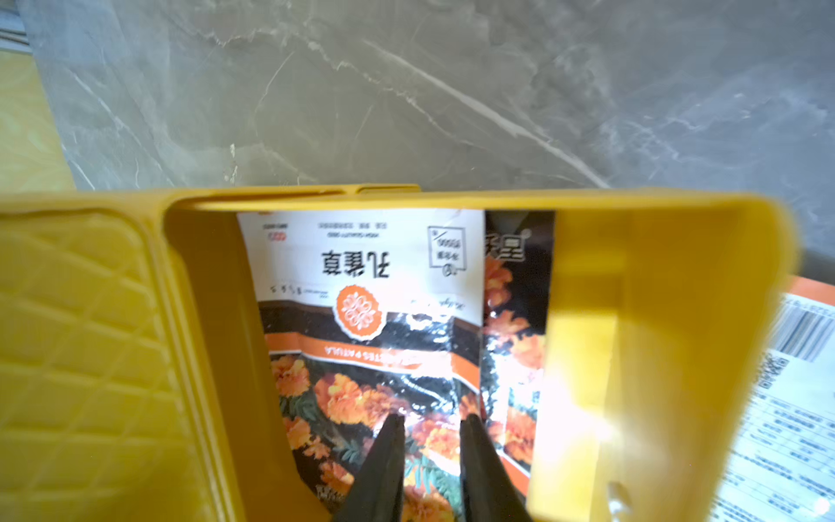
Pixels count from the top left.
**Relative to my fingertips, how far to the side is the seed packet seen at (366, 281)?**
The off-center distance of the seed packet seen at (366, 281) from the gripper centerline is 2.7 cm left.

**Which one, up or down in the camera frame, makes the tool point straight at the seed packet seen at (366, 281)?**
For pointing at the seed packet seen at (366, 281), the required shift in the wrist image is up.

**What distance along the pointing axis separates the jaws from the seed packet seen at (366, 281)?**
The approach-axis offset between the TCP and the seed packet seen at (366, 281) is 5.7 cm.

